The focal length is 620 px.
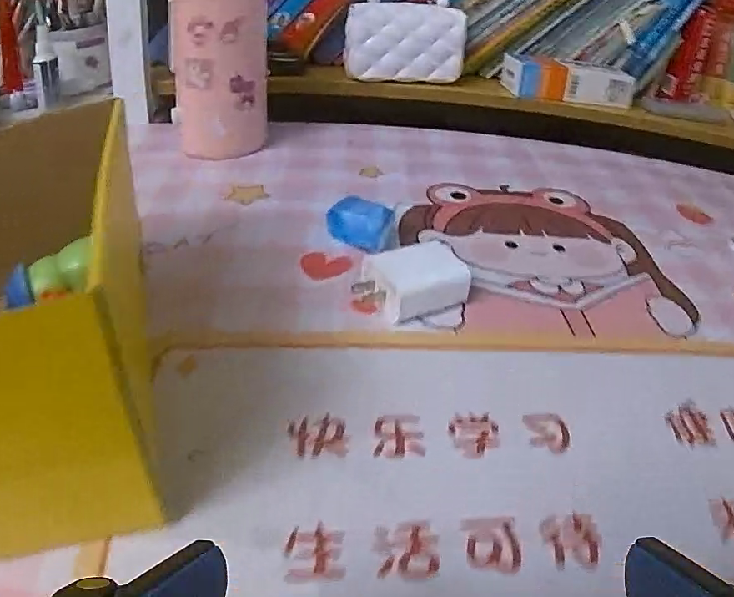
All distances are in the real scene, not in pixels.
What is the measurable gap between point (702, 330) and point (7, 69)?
2.399 feet

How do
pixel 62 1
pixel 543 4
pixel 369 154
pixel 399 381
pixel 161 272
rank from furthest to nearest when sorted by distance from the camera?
1. pixel 62 1
2. pixel 543 4
3. pixel 369 154
4. pixel 161 272
5. pixel 399 381

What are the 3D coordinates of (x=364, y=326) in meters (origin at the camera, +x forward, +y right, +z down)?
(0.358, -0.001, 0.016)

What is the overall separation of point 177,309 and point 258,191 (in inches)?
6.44

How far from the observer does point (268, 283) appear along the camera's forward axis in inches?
15.35

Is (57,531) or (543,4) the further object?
(543,4)

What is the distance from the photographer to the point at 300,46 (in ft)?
2.17

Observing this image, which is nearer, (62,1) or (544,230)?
(544,230)

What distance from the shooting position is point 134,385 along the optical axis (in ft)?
0.71

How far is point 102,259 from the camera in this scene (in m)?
0.19

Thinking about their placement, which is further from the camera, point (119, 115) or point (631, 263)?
point (631, 263)

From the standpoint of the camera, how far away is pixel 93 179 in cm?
35.3

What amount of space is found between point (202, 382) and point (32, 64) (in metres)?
0.62

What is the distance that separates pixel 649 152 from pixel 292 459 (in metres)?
0.59

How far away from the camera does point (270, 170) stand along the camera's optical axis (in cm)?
53.4

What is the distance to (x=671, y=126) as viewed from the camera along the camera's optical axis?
25.58 inches

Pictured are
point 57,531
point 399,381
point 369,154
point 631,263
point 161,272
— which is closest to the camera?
point 57,531

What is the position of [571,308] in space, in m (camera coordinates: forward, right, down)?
(0.385, 0.131, 0.004)

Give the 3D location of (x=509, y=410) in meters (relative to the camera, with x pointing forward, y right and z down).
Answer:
(0.306, 0.072, 0.056)

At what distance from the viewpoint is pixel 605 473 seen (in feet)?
0.90

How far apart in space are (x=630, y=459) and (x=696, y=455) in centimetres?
4.1

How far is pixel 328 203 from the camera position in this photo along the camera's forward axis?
0.48 m

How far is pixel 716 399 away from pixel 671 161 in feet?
1.47
